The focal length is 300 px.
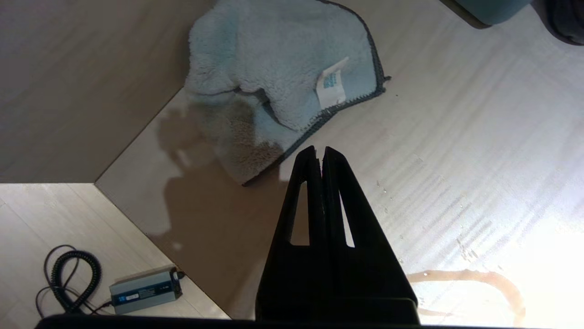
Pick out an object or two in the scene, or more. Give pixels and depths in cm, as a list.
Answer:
- pale blue fluffy cloth (273, 73): 18.6 cm

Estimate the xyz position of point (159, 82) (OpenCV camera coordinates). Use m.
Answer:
(-0.099, -0.064, 0.218)

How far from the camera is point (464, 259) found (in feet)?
0.767

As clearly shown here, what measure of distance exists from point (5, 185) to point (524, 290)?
17.13 inches

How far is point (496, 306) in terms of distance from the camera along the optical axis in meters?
0.231

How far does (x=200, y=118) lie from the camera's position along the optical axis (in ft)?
0.779

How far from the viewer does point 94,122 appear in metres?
0.193

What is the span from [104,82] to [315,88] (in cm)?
13.4

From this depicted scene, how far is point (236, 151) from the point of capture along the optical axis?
0.744 ft

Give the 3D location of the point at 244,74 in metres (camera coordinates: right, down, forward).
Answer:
(-0.031, -0.060, 0.191)

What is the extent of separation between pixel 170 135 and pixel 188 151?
20 mm

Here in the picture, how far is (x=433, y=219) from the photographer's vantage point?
0.236m

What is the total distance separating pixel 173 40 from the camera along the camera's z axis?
19.8 centimetres

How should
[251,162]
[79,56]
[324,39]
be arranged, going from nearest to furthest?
[79,56] → [324,39] → [251,162]

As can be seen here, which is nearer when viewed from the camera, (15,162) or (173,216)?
(15,162)

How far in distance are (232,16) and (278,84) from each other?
0.185ft

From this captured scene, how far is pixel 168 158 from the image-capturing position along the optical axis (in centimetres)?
24.4

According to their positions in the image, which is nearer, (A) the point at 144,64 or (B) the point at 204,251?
(A) the point at 144,64
